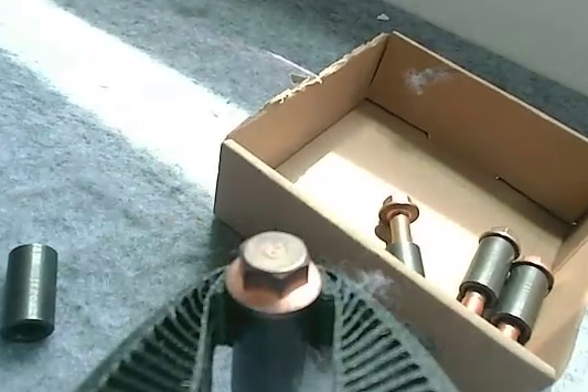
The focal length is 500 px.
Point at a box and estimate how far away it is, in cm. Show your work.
Position in the image: (301, 208)
Opposite edges: (290, 89), (583, 312)
Apparent size = sqrt((583 - 290)^2 + (312 - 89)^2) = 368 px
Real size: about 15.9 cm
Depth = focal length * real size / apparent size = 500 * 15.9 / 368 = 21.6 cm
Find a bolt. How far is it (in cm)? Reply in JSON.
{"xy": [274, 269], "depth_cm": 10.5}
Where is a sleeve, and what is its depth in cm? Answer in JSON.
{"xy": [266, 366], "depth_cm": 11.4}
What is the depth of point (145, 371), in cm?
8.7
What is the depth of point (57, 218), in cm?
22.7
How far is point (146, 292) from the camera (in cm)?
21.2
